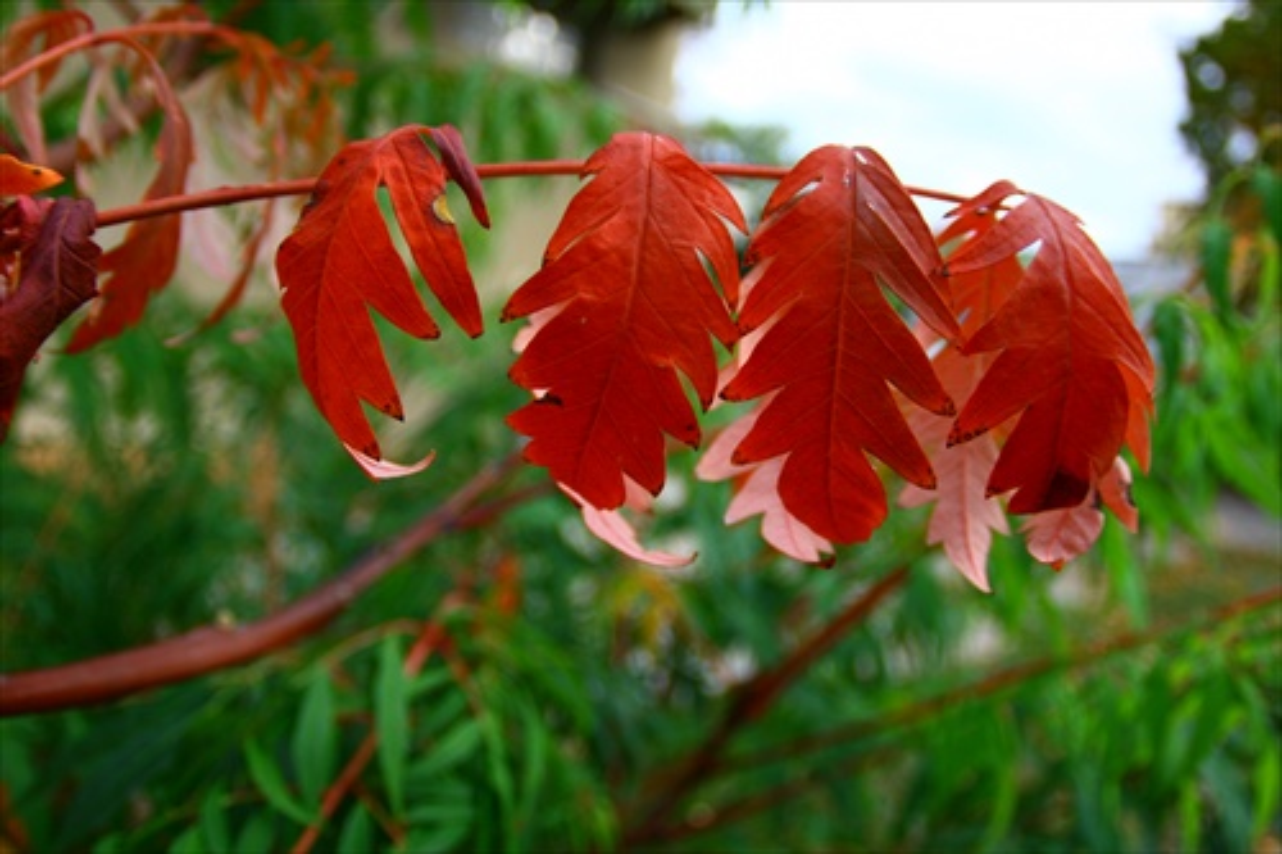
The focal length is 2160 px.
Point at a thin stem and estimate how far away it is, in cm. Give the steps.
Position in the image: (483, 167)
Edge pixels: (98, 214), (960, 198)
Size in pixels = sqrt((960 - 98)^2 + (214 - 198)^2) = 862 px
True size ≈ 17.4 cm
Distance = focal length * true size / size in pixels = 2160 * 17.4 / 862 = 43.6 cm
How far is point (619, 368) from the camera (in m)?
0.410
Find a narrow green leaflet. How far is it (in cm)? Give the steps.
Position in the image: (393, 721)
Edge pixels: (388, 637), (396, 814)
Size in pixels = sqrt((396 - 388)^2 + (814 - 637)^2) = 177 px
True size ≈ 5.6 cm
Distance = focal length * true size / size in pixels = 2160 * 5.6 / 177 = 68.3 cm
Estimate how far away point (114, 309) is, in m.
0.546
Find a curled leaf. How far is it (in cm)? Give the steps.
Position in the image: (370, 275)
Edge pixels: (339, 437), (401, 129)
Size in pixels = sqrt((401 - 339)^2 + (437 - 129)^2) = 314 px
True size ≈ 6.1 cm
Distance = focal length * true size / size in pixels = 2160 * 6.1 / 314 = 42.0 cm
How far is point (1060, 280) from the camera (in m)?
0.414
